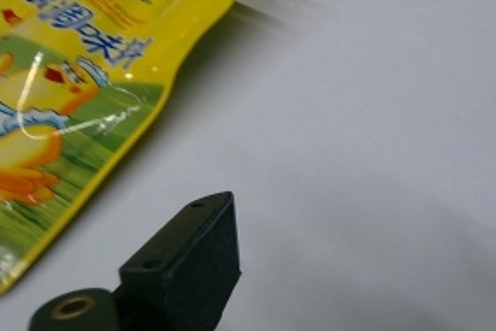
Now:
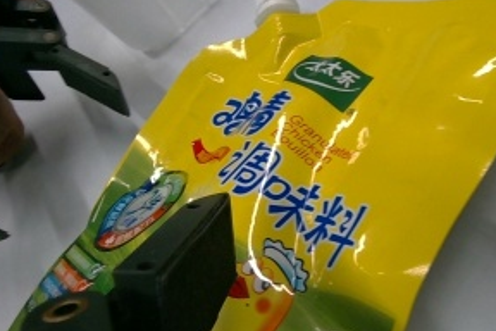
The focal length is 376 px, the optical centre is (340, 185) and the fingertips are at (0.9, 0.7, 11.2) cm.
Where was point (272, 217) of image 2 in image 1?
[85, 45]
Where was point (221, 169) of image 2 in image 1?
[39, 13]
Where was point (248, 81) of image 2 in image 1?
out of view
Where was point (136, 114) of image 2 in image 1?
out of view
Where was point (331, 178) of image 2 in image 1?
[131, 34]
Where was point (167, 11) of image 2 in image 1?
out of view
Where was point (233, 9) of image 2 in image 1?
out of view
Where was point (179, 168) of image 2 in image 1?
out of view
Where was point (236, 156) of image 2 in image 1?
[53, 7]
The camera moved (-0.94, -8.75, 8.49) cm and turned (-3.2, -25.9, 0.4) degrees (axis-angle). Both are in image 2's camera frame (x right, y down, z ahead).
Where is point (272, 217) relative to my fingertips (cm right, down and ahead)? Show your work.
Same point in image 1: (85, 45)
Lens distortion: small
With the camera's turn undone = (85, 45) rotated by (3.2, 25.9, -0.4) degrees = (282, 47)
Disparity in y = 47 − 217 = -170 px
Pixels from centre = 47 − 185 = -138 px
Depth = (focal length × move down − pixels from centre × move ahead) / disparity = (376 × (-8.75) − (-138) × 8.49) / (-170) = (-3290 − (-1171.62)) / (-170) = -2118.38 / (-170) = 12.5 cm
Right of the camera = (x − centre x) × depth / focal length = (272 − 340) × 12.5 / 376 = -2.3 cm
Down from the camera = (y − centre y) × depth / focal length = (217 − 185) × 12.5 / 376 = 1.1 cm
From the fingertips = (right, down, depth) − fingertips = (-2.3, 1.1, 12.5) − (0.9, 0.7, 11.2) = (-3.2, 0.4, 1.3) cm
Between the fingers? maybe
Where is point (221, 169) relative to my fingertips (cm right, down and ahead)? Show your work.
Same point in image 1: (39, 13)
Lens distortion: small
With the camera's turn undone = (39, 13) rotated by (3.2, 25.9, -0.4) degrees = (250, 26)
Disparity in y = 26 − 169 = -143 px
Pixels from centre = 26 − 185 = -159 px
Depth = (focal length × move down − pixels from centre × move ahead) / disparity = (376 × (-8.75) − (-159) × 8.49) / (-143) = (-3290 − (-1349.91)) / (-143) = -1940.09 / (-143) = 13.6 cm
Right of the camera = (x − centre x) × depth / focal length = (221 − 340) × 13.6 / 376 = -4.3 cm
Down from the camera = (y − centre y) × depth / focal length = (169 − 185) × 13.6 / 376 = -0.6 cm
From the fingertips = (right, down, depth) − fingertips = (-4.3, -0.6, 13.6) − (0.9, 0.7, 11.2) = (-5.2, -1.3, 2.4) cm
Between the fingers? no
